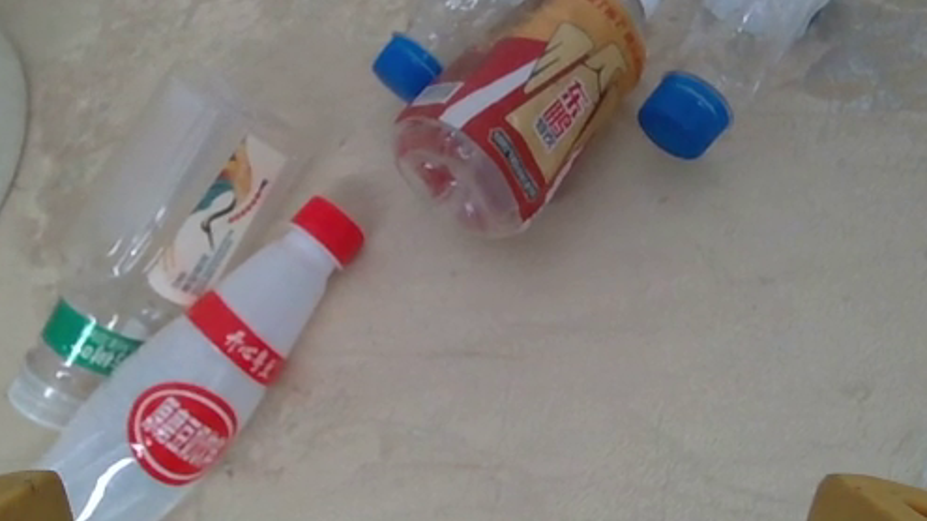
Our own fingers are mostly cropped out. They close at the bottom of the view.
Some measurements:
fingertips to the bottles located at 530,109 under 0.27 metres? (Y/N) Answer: Y
